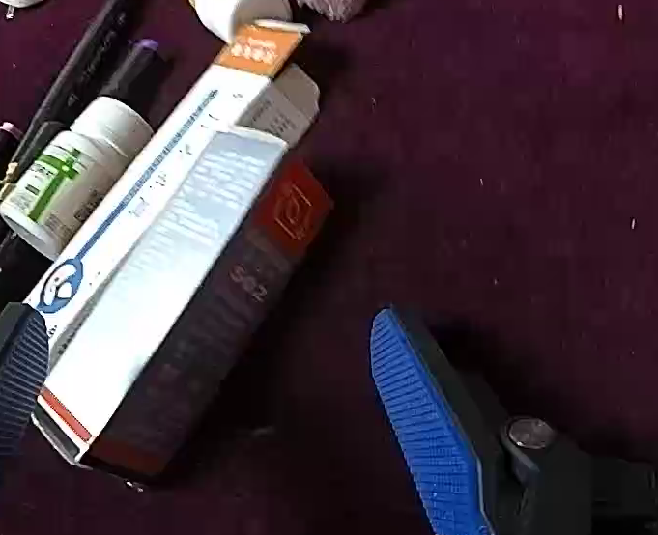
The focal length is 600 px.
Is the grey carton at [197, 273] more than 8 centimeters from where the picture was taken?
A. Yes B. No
A
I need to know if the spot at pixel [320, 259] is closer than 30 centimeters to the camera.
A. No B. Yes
B
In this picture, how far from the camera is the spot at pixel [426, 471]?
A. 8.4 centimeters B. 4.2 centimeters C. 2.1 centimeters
A
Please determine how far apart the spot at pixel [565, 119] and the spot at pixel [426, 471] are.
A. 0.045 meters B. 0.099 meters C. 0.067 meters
B
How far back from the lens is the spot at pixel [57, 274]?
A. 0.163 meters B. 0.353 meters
A
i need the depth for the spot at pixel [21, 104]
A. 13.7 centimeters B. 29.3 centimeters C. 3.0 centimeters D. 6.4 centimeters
B
